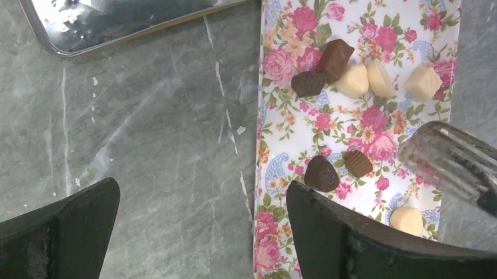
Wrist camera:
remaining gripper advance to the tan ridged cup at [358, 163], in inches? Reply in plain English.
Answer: The forward offset of the tan ridged cup at [358, 163] from the gripper's fingertips along the approach axis is 3.3 in.
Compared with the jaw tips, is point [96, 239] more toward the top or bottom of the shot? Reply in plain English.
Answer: Point [96, 239] is closer to the bottom edge than the jaw tips.
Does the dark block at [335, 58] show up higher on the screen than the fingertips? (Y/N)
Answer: Y.
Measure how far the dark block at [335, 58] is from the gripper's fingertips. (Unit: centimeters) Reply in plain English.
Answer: The dark block at [335, 58] lies roughly 18.6 cm from the fingertips.
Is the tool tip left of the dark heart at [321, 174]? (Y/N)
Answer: Y
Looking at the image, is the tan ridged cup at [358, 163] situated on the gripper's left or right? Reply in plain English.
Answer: The side of the gripper that the tan ridged cup at [358, 163] is on is the right.
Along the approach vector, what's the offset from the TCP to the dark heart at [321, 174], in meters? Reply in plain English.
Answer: The along-axis distance from the fingertips to the dark heart at [321, 174] works out to 0.072 m.
